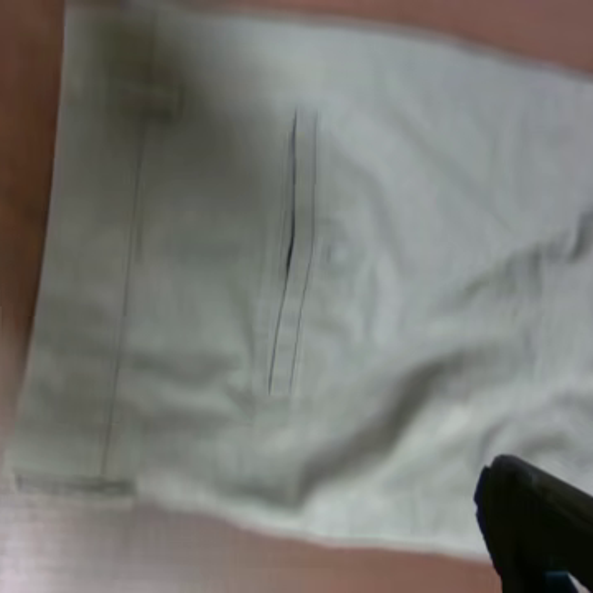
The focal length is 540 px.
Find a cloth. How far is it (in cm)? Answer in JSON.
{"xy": [399, 261], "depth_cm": 28.3}
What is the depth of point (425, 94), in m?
0.295
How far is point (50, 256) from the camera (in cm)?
23.5
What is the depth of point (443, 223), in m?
0.292
